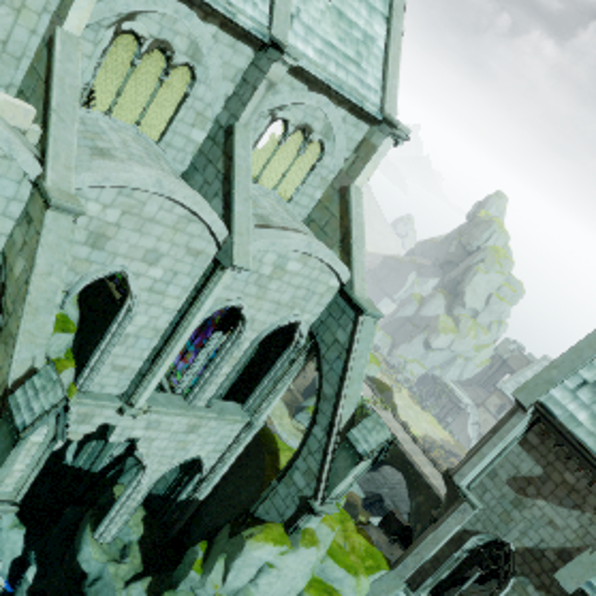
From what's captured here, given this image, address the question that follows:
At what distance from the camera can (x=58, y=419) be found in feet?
45.2

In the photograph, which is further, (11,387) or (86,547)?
(86,547)

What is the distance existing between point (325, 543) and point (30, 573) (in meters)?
15.7

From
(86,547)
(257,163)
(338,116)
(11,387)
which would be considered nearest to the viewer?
(11,387)

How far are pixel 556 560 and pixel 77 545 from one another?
1776cm

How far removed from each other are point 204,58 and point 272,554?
1594 cm

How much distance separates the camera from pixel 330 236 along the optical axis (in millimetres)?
25189

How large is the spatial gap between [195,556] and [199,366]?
26.9 ft

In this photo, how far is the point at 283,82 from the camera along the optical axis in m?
22.0

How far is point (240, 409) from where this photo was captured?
25854 mm

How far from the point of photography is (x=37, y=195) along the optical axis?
15467 millimetres

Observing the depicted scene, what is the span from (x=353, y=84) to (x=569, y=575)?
57.5ft

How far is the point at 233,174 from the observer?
2016 cm

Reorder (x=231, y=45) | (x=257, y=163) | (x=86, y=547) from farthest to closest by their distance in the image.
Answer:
(x=257, y=163)
(x=86, y=547)
(x=231, y=45)

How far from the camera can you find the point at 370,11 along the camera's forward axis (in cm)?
2469

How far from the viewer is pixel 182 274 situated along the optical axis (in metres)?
19.9

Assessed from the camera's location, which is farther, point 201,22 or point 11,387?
point 201,22

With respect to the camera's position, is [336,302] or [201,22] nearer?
[201,22]

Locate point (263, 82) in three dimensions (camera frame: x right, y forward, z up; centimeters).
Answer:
(-108, 2033, 615)

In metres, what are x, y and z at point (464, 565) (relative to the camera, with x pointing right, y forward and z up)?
(6.74, 27.83, -11.05)

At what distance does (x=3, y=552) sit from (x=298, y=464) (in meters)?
18.5

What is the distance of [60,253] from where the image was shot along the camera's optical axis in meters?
15.3

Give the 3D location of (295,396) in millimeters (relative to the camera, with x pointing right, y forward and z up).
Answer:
(-407, 63978, -9486)
